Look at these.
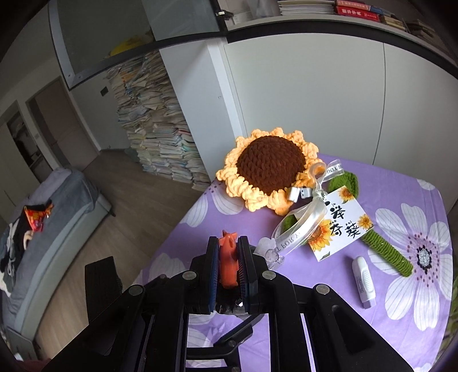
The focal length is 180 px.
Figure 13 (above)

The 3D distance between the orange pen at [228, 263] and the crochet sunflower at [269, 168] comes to 20.8cm.
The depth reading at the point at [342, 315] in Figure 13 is 4.7cm.
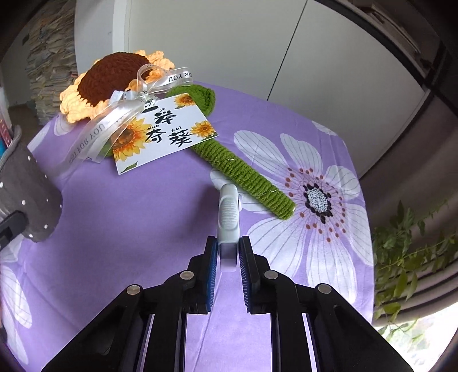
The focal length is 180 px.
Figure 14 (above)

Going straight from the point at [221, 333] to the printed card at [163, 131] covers 19.5cm.
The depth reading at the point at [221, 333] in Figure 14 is 10.7cm.
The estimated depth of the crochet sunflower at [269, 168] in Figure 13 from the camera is 28.9cm.
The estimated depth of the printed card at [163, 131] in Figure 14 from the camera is 16.9cm.
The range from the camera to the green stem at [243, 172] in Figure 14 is 16.9cm.
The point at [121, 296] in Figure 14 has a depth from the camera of 5.7cm.
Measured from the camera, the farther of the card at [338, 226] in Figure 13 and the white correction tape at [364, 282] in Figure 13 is the card.
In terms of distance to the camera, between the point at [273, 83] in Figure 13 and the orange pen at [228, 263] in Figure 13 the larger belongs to the point at [273, 83] in Figure 13.
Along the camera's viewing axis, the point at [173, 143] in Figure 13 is 105.0cm out.
